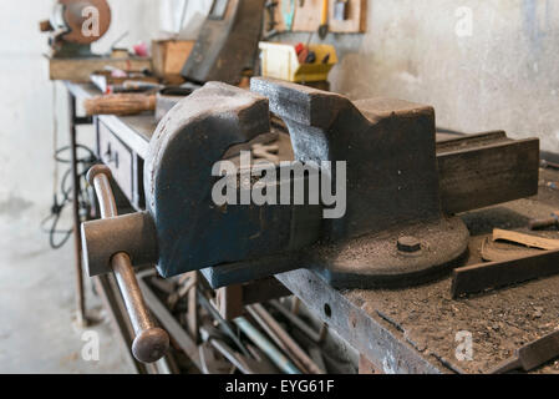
how far away is the yellow plastic container from the camera in this shot
Answer in m. Roughly is fine. -> 2.0m
